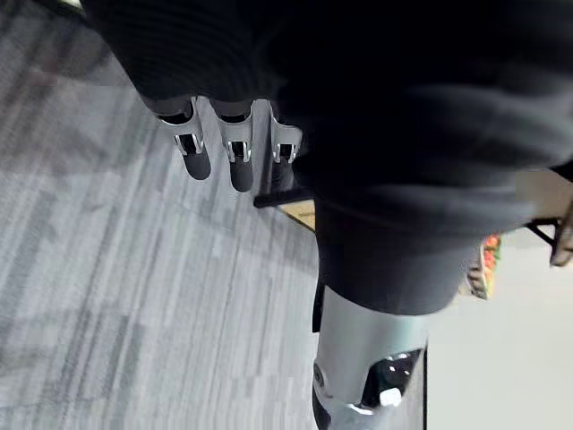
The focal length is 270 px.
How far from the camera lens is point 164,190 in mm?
698

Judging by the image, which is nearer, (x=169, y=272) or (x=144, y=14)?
(x=144, y=14)

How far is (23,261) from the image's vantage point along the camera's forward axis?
47.7 cm

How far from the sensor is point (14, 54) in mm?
483

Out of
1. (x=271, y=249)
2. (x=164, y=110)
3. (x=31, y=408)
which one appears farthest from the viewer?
(x=271, y=249)

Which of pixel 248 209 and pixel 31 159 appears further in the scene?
pixel 248 209

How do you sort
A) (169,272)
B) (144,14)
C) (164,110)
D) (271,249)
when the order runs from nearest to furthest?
(144,14), (164,110), (169,272), (271,249)

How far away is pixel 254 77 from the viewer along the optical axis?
0.076 m

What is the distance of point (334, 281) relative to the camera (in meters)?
0.067

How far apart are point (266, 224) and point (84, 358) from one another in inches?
24.53

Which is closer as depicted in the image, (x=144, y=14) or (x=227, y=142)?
(x=144, y=14)

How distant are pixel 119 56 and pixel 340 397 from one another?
109mm

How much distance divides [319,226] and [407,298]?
0.026m

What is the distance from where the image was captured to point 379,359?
67 mm

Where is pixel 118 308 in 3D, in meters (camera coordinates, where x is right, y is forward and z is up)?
(-0.380, 0.594, -0.185)

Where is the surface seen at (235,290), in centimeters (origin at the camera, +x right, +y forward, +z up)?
(-18.5, 86.3, -21.3)

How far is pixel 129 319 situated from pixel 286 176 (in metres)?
0.674

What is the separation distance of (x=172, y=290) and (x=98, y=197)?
276 mm

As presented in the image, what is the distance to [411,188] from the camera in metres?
0.050

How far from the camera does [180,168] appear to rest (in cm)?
74.2

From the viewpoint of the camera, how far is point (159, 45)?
0.218 ft

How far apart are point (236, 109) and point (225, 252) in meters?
0.755

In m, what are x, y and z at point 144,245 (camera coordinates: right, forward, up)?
(-0.354, 0.649, -0.051)
